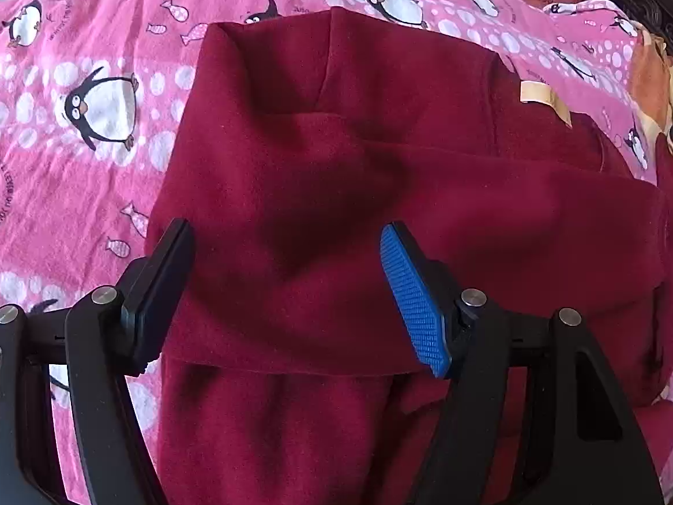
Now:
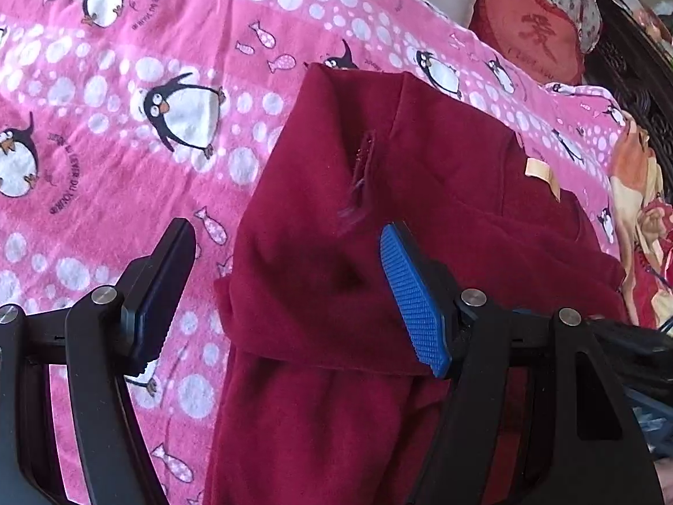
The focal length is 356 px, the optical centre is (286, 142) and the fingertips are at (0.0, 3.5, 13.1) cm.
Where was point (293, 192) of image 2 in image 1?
[195, 169]
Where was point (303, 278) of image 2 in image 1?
[228, 268]
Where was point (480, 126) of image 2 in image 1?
[450, 54]
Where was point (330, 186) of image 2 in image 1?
[237, 155]
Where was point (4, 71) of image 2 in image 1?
out of view
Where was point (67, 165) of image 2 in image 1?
[2, 183]
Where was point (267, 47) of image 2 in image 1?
[180, 21]
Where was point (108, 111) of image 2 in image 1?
[36, 124]
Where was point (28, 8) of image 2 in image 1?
out of view
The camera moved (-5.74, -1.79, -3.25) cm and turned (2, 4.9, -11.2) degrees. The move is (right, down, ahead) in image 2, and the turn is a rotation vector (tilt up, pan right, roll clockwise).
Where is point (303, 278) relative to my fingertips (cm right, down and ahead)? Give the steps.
Same point in image 1: (228, 268)
Lens distortion: small
Without the rotation = (228, 268) rotated by (-2, -4.9, 11.2) degrees = (170, 268)
Disparity in x = 170 − 303 = -133 px
Pixels from centre = 170 − 286 = -116 px
Depth = (focal length × move right − pixels from centre × move ahead) ÷ disparity = (356 × (-5.74) − (-116) × (-3.25)) ÷ (-133) = (-2043.44 − 377) ÷ (-133) = -2420.44 ÷ (-133) = 18.2 cm
Right of the camera ≈ 0.9 cm
Down from the camera ≈ 7.3 cm
From the fingertips = (right, down, depth) − fingertips = (0.9, 7.3, 18.2) − (0.0, 3.5, 13.1) = (0.9, 3.8, 5.1) cm
Would closing now pinch that exact spot? no
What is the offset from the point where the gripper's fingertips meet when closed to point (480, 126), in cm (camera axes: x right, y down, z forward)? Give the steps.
Same point in image 1: (450, 54)
Lens distortion: too large to triangulate
Depth by eye ≈ 24.8 cm
Right of the camera ≈ 15.1 cm
Down from the camera ≈ -1.2 cm
From the fingertips = (right, down, depth) − fingertips = (15.1, -1.2, 24.8) − (0.0, 3.5, 13.1) = (15.1, -4.7, 11.7) cm
Would closing now pinch that exact spot? no
